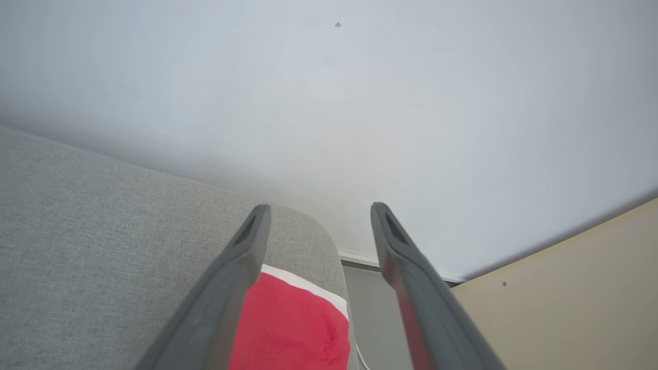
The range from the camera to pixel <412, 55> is 12.4 inches.
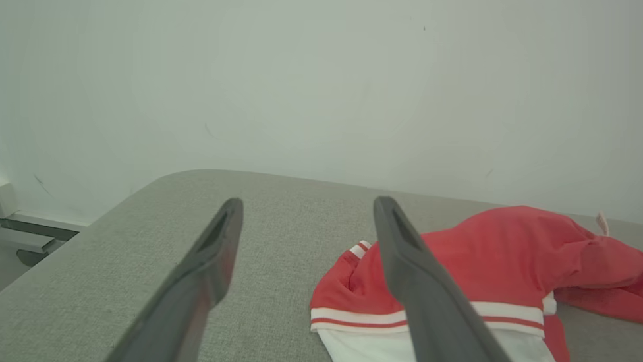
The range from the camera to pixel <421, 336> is 2.8 inches.
